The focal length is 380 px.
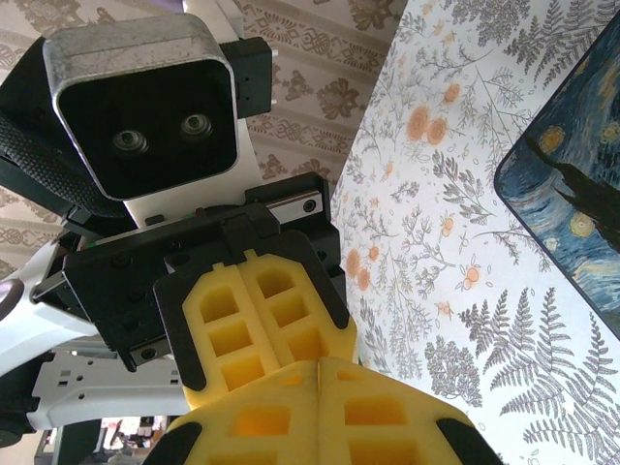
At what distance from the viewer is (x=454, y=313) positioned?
1.093 feet

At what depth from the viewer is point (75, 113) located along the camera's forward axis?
0.289ft

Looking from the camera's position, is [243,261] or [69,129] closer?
[69,129]

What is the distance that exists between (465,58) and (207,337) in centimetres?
37.7

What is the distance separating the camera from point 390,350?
414 mm

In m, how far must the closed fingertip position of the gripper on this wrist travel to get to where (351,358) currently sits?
0.01

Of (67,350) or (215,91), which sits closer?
(215,91)

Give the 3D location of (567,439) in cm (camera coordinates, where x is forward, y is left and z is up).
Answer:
(23.1, -15.7, -12.8)

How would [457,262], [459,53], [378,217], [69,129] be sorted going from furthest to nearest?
[378,217]
[459,53]
[457,262]
[69,129]

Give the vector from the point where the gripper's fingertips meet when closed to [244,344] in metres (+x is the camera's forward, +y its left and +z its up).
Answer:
(0.016, 0.021, 0.003)

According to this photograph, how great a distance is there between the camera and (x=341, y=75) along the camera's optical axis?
1.972 feet

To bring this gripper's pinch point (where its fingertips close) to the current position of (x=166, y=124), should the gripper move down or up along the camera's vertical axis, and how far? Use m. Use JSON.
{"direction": "up", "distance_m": 0.064}

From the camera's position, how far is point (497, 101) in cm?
32.3

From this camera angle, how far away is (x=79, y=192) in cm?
17.7

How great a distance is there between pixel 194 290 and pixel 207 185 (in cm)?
4.8

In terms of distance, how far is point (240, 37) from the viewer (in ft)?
0.36

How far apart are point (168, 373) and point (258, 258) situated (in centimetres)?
35.0

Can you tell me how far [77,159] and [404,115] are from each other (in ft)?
1.24

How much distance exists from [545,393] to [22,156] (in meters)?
0.32

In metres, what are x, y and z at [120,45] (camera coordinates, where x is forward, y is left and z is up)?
(0.090, 0.046, 0.045)

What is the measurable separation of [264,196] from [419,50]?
0.38 meters

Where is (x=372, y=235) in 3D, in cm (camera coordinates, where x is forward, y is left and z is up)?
(48.8, -7.7, -0.5)

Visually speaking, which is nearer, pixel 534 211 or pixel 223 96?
pixel 223 96

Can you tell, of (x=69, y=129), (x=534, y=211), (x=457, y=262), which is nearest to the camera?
(x=69, y=129)

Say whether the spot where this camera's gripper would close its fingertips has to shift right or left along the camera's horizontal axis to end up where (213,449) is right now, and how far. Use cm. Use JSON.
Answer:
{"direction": "left", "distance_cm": 1.6}

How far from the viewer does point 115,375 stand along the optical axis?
0.39m

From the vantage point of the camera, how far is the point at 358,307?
0.49 meters
